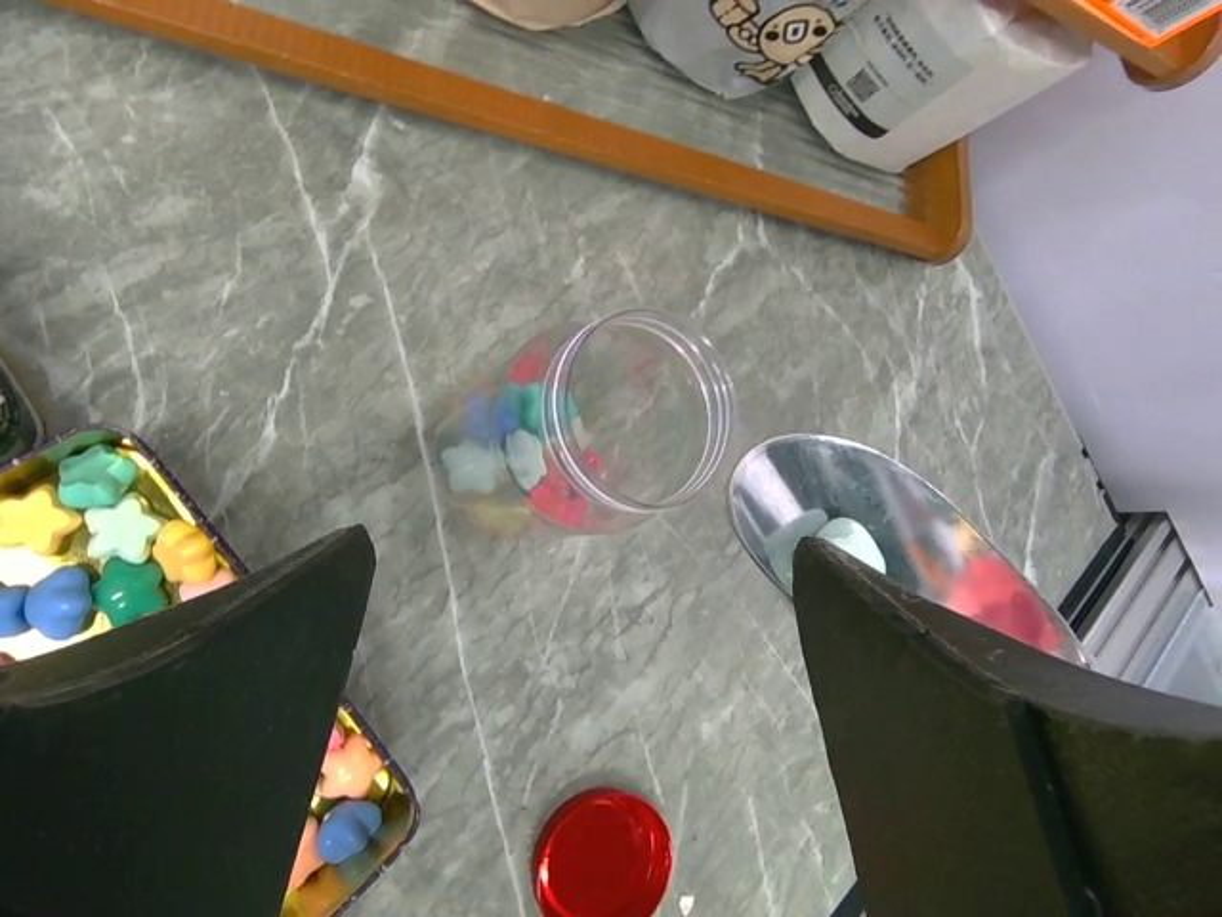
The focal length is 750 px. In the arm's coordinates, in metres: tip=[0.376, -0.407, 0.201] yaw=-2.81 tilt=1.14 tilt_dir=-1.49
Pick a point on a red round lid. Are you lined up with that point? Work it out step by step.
Red round lid: at (604, 845)
Spot straight below the gripper: (384, 578)
Offset right in the picture ~ 0.104 m
Offset up in the picture ~ -0.115 m
Picture right, in the arm's axes = (cos(yaw), sin(yaw)) = (cos(-2.81), sin(-2.81)) = (-0.946, -0.326)
Picture up, in the arm's axes = (-sin(yaw), cos(yaw)) = (0.326, -0.946)
Move = offset right * picture right + offset up * picture up = 0.104 * (-0.946, -0.326) + (-0.115) * (0.326, -0.946) = (-0.136, 0.075) m
Target = tip + move = (0.376, -0.407) + (-0.136, 0.075) = (0.240, -0.332) m
Length of the move = sqrt((-0.136)**2 + 0.075**2) = 0.155 m
Lined up (within 0.02 m)? 0.155 >= 0.02, so no
